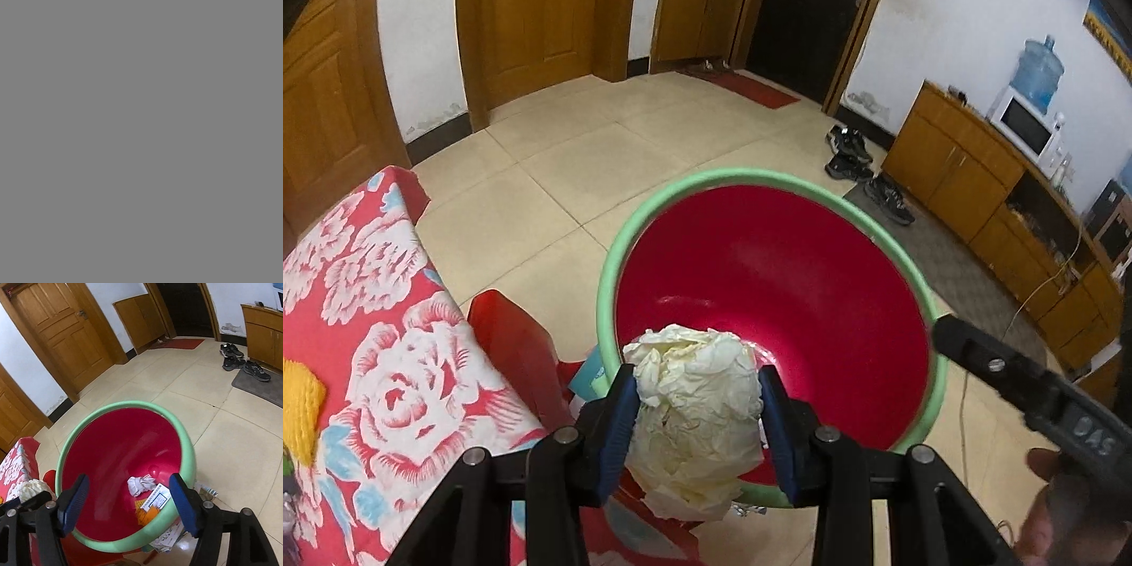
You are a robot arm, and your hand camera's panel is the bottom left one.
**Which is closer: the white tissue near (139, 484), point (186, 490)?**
Point (186, 490).

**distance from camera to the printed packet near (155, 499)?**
33.8 centimetres.

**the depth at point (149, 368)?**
157.7 centimetres.

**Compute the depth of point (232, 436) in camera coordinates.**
70.1 centimetres.

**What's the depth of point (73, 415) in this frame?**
151.8 centimetres.

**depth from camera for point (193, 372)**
124.4 centimetres.

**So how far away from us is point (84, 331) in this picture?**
161.9 centimetres.

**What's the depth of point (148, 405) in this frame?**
23.7 centimetres.

